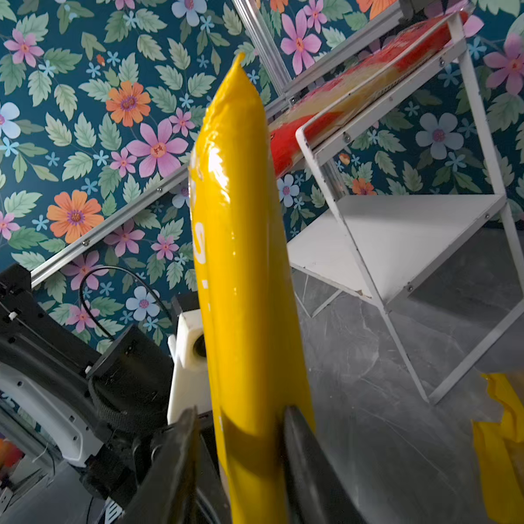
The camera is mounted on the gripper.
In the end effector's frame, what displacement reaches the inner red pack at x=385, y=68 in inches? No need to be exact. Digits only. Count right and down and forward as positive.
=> 6, -4, 11
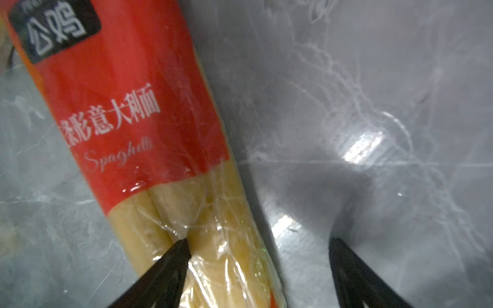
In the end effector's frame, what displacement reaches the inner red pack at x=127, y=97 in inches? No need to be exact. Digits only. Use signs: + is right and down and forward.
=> -2, -3, 1
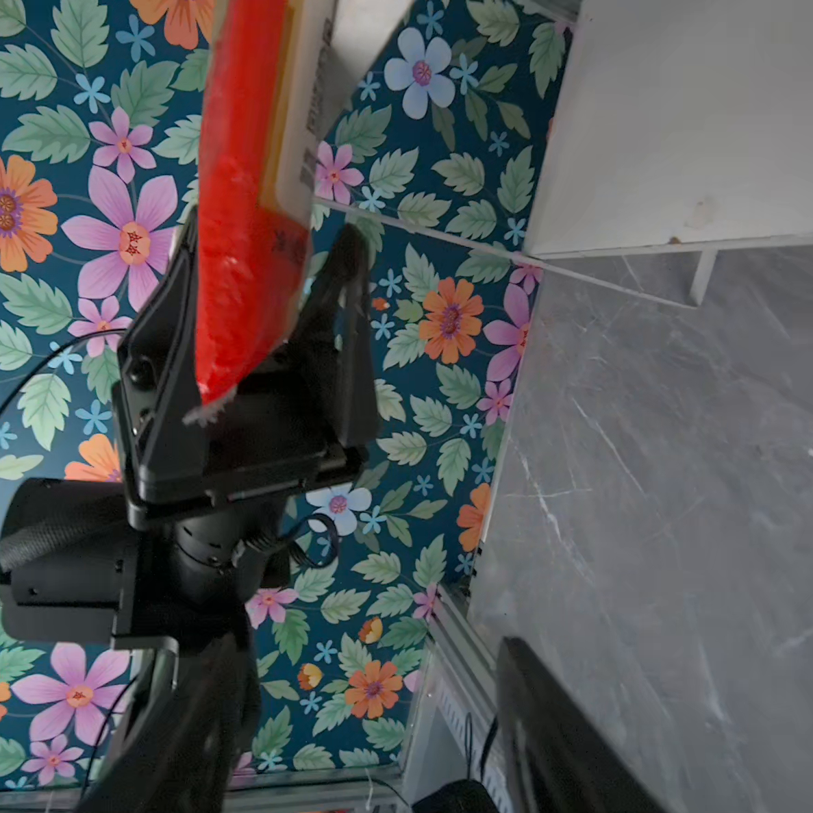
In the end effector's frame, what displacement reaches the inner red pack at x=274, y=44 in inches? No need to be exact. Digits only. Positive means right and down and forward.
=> -1, -4, 3
